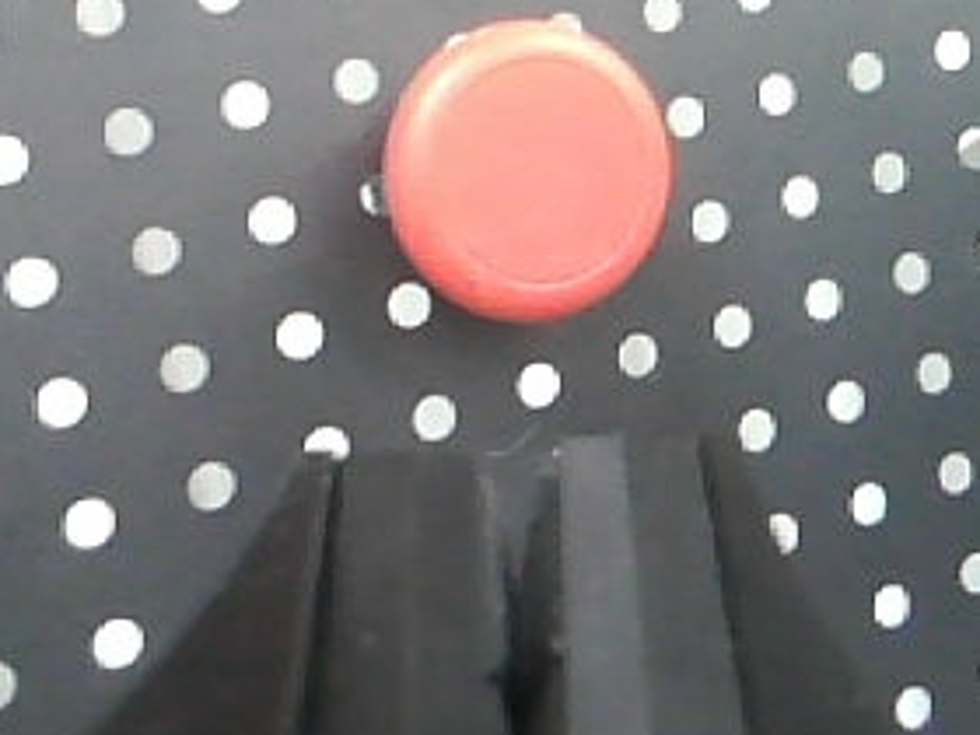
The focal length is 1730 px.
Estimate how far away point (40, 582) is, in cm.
21.5
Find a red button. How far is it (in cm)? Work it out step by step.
Pixel: (526, 162)
Edge pixels: (485, 30), (569, 312)
Size in the image = √((569 - 485)² + (312 - 30)²) = 294 px
Physical size ≈ 3.8 cm
Distance = focal length · physical size / size in the image = 1730 · 3.8 / 294 = 22.4 cm
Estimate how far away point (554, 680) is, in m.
0.090
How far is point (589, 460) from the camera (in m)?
0.106
